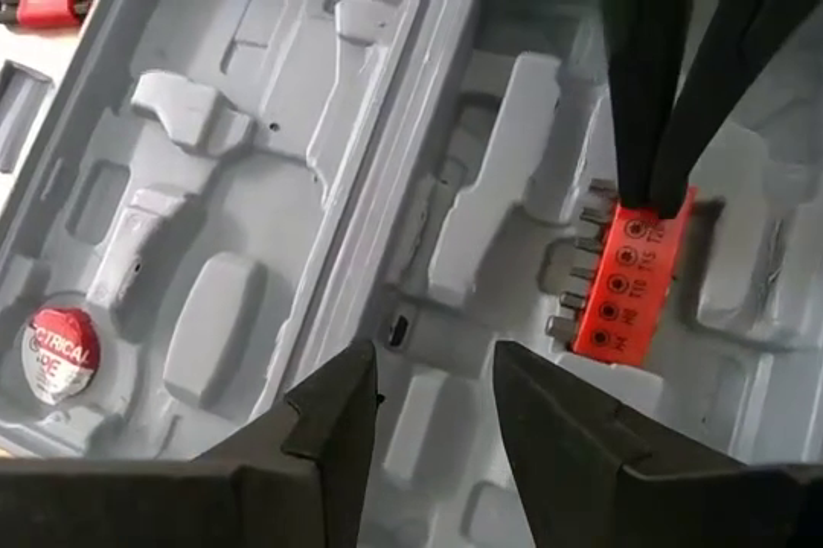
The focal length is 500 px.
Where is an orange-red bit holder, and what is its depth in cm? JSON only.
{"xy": [625, 289], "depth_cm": 12.4}
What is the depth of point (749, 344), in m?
0.127
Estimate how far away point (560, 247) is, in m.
0.142
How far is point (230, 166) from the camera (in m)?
0.176
